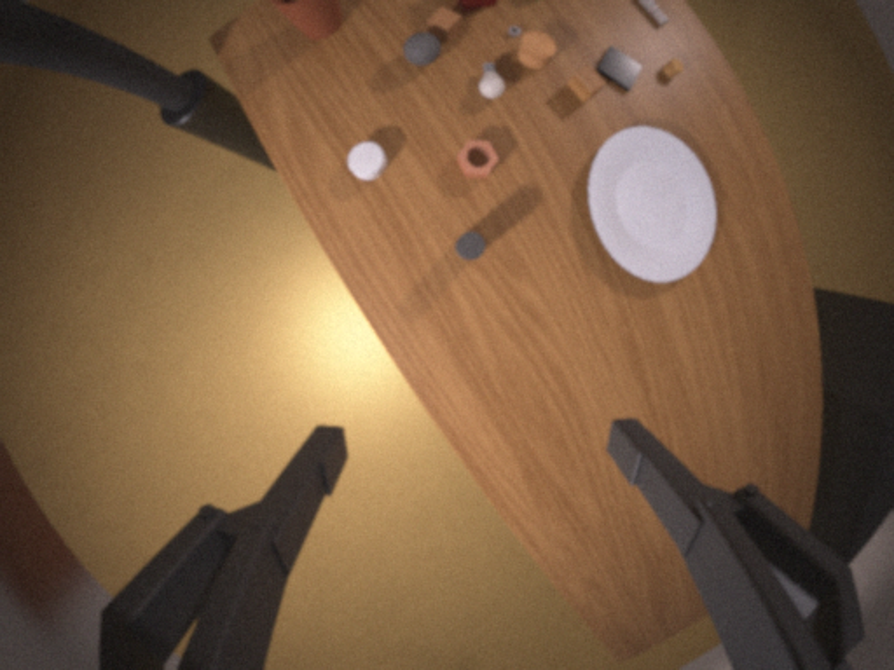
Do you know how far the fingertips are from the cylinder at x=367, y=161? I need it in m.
I estimate 0.340 metres.

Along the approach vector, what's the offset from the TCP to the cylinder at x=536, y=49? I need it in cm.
Looks like 28.4 centimetres.

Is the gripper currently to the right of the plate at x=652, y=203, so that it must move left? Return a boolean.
False

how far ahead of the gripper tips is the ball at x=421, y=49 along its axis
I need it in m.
The ball at x=421, y=49: 0.271 metres.

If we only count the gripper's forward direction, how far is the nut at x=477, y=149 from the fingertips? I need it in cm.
29.7 centimetres forward.

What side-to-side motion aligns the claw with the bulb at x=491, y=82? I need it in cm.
Just about 3.5 centimetres to the right.

